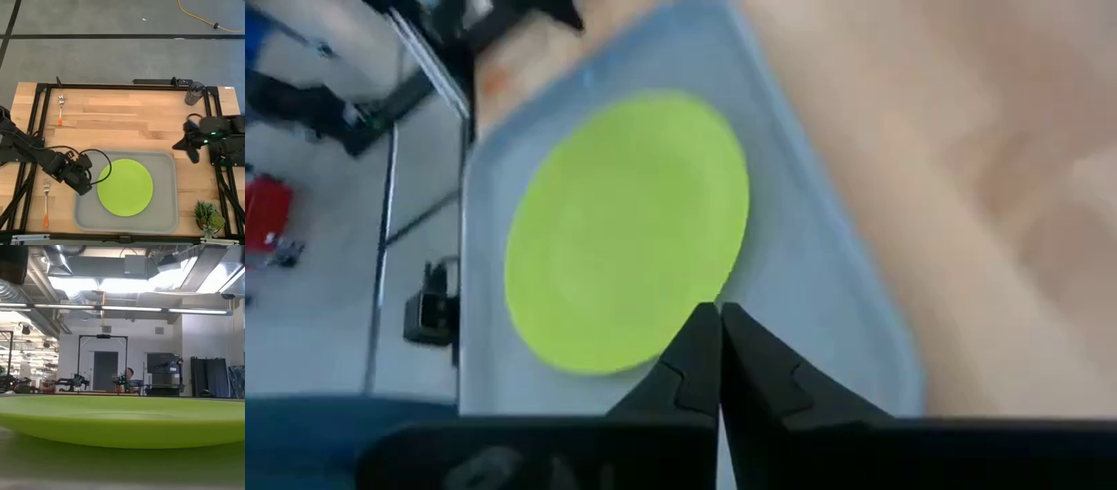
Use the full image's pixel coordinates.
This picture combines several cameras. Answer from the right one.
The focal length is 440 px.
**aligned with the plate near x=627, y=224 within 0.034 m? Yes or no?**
No.

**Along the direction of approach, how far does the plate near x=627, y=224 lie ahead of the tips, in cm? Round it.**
26

